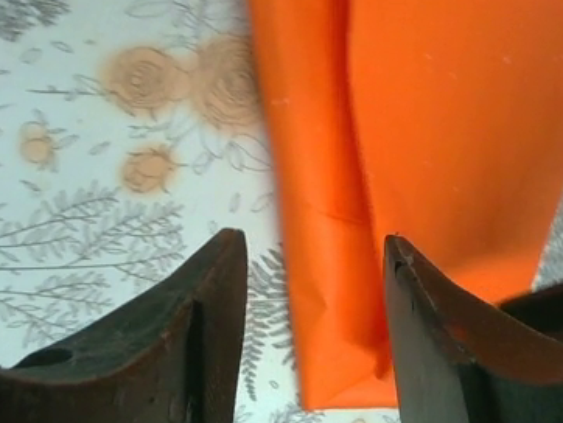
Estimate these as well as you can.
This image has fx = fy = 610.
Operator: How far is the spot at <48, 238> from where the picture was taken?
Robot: Its depth is about 25 centimeters.
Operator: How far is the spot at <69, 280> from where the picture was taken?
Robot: Its depth is about 26 centimeters.
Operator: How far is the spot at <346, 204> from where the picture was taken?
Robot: Its depth is about 27 centimeters.
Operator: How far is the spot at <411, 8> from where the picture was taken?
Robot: Its depth is about 26 centimeters.
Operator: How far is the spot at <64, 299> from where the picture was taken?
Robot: Its depth is about 26 centimeters.
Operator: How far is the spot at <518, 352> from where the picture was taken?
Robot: Its depth is about 8 centimeters.
